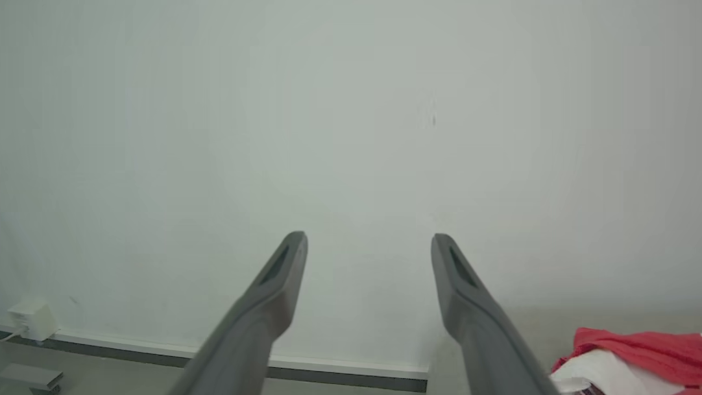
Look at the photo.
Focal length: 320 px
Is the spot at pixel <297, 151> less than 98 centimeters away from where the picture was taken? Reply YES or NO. YES
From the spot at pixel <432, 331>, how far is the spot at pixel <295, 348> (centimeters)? They're about 32.2 centimeters apart.
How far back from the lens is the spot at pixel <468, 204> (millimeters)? The camera is 531 millimeters from the spot at pixel <468, 204>.
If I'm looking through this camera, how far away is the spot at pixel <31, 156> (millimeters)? 684 millimeters or so.
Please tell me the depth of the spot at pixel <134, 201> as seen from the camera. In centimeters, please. That's 66.7 centimeters.
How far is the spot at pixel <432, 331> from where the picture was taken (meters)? 0.628 meters, roughly.
